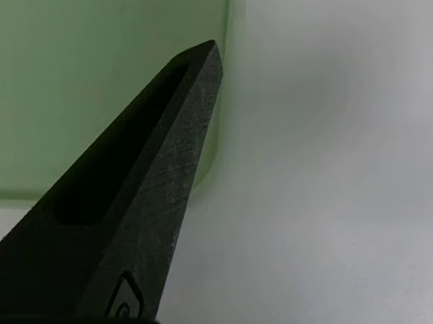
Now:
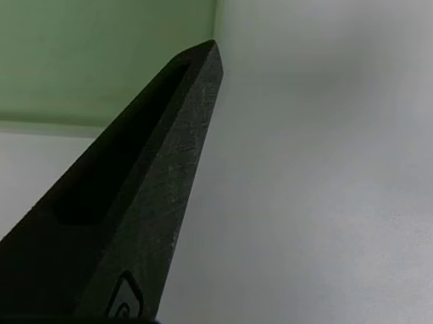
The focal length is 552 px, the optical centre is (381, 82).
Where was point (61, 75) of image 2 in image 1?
[79, 154]
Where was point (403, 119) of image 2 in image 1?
[392, 186]
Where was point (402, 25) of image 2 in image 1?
[390, 100]
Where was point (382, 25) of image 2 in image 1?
[371, 100]
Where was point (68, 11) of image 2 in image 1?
[85, 95]
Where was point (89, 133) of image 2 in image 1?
hidden
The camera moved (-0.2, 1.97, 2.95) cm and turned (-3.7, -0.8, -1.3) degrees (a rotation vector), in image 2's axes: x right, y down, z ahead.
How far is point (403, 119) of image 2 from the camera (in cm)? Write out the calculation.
Match in image 1: (392, 186)
Lens distortion: small
Corrected for the turn = (392, 186) rotated by (3.7, 0.8, 1.3) degrees = (398, 150)
Parallax in y = 150 − 119 = 31 px
Pixels from centre = 150 − 82 = 68 px
Depth = (focal length × move down − pixels from centre × move ahead) / parallax = (552 × 1.97 − 68 × 2.95) / 31 = (1087.44 − 200.6) / 31 = 886.84 / 31 = 28.6 cm
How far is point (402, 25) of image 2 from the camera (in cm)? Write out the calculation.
Match in image 1: (390, 100)
Lens distortion: small
Corrected for the turn = (390, 100) rotated by (3.7, 0.8, 1.3) degrees = (398, 65)
Parallax in y = 65 − 25 = 40 px
Pixels from centre = 65 − 82 = -17 px
Depth = (focal length × move down − pixels from centre × move ahead) / parallax = (552 × 1.97 − (-17) × 2.95) / 40 = (1087.44 − (-50.15)) / 40 = 1137.59 / 40 = 28.4 cm
